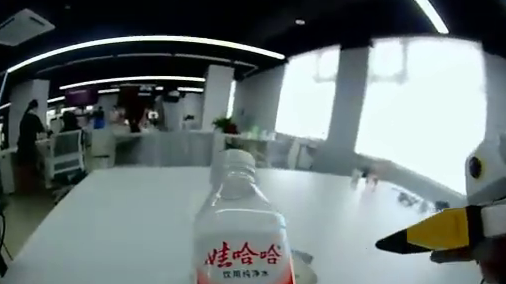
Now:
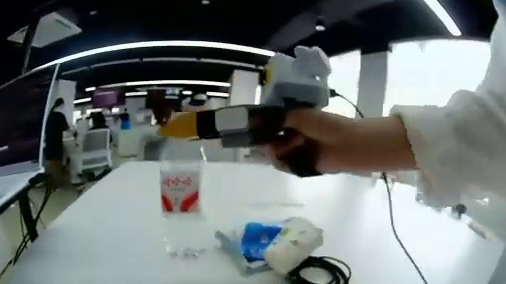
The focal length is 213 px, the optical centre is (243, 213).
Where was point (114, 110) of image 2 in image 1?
[88, 108]
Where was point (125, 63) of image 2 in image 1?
[98, 60]
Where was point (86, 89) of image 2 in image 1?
[60, 87]
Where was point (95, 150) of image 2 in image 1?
[67, 154]
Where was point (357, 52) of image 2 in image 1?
[337, 47]
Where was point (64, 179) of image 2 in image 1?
[39, 184]
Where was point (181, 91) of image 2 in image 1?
[154, 87]
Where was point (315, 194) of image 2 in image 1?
[297, 202]
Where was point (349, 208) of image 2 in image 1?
[334, 218]
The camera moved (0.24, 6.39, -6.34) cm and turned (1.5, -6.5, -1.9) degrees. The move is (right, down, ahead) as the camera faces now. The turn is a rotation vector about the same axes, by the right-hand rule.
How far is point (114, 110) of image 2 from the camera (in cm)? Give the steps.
Match in image 1: (88, 108)
Lens distortion: too large to triangulate
Depth by eye ~ 272.4 cm
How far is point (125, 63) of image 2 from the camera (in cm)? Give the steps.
Match in image 1: (98, 60)
Lens distortion: too large to triangulate
Depth by eye ~ 363.1 cm
